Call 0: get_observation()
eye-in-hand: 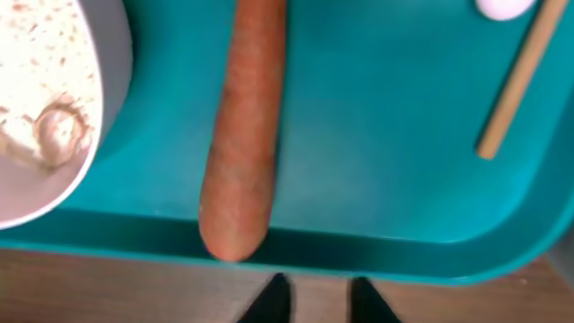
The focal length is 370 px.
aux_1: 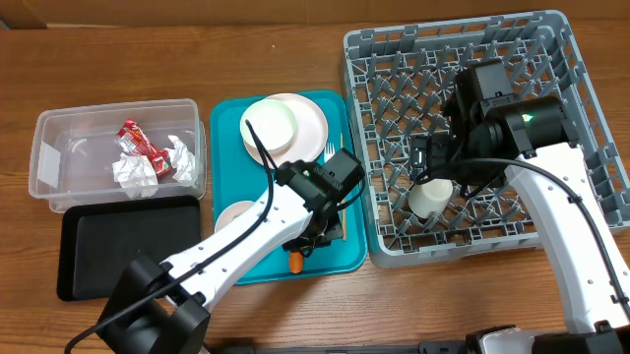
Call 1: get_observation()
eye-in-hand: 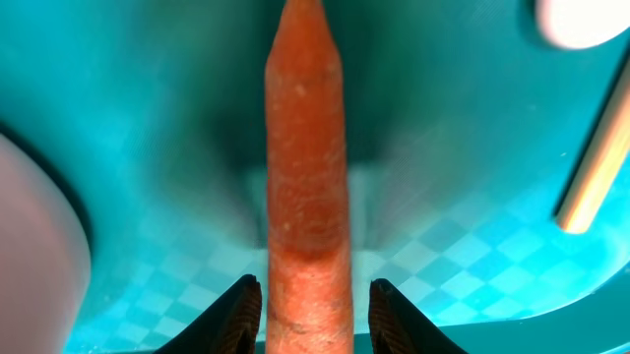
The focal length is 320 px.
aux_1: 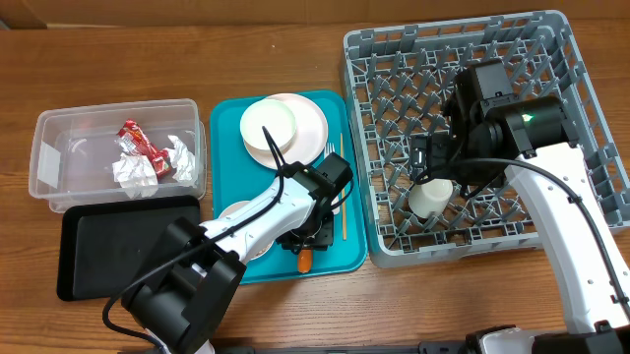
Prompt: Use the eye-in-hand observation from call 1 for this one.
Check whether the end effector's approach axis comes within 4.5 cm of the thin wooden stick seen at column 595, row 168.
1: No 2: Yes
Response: 1: No

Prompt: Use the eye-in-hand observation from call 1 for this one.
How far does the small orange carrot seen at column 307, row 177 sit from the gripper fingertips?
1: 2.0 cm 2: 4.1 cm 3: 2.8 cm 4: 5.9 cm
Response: 2: 4.1 cm

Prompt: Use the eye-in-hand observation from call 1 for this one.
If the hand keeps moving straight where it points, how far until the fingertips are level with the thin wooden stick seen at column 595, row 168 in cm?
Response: 0.6 cm

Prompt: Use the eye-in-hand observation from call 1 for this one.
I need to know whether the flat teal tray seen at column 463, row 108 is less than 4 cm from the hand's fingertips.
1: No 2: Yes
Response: 1: No

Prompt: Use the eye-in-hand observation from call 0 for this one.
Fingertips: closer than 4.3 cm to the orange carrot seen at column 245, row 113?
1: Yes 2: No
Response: 2: No

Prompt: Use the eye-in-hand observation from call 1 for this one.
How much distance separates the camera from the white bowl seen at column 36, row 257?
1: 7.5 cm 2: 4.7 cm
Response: 1: 7.5 cm

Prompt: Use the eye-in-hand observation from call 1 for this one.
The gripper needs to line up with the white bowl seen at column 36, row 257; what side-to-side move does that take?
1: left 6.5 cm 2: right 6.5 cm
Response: 1: left 6.5 cm

